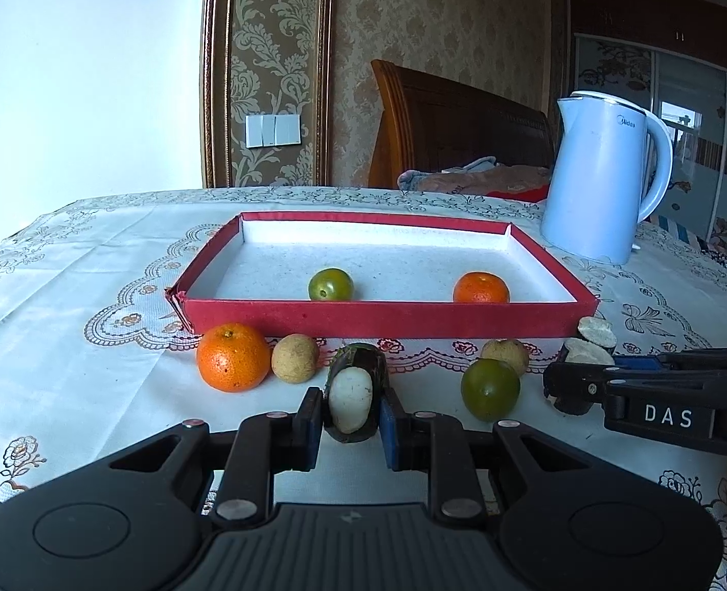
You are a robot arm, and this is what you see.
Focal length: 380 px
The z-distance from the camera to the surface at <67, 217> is 51.2 cm.
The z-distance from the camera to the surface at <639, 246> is 55.0 cm.
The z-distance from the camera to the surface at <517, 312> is 25.8 cm.
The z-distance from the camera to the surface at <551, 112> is 243.4 cm.
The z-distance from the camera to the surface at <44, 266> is 34.3 cm.
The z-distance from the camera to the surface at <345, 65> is 111.5 cm.
